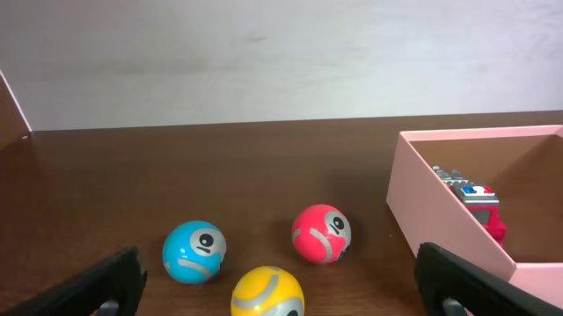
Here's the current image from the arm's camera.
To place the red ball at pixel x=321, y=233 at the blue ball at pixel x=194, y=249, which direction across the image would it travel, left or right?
left
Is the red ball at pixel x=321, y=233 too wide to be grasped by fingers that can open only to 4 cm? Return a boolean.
True
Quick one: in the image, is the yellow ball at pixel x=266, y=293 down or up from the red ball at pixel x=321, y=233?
down
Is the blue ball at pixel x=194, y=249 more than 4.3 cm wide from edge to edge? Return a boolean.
True
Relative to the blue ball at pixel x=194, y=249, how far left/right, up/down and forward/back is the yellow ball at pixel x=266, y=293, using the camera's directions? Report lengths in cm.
6.6 to the right; 1.9 down; 4.2 back
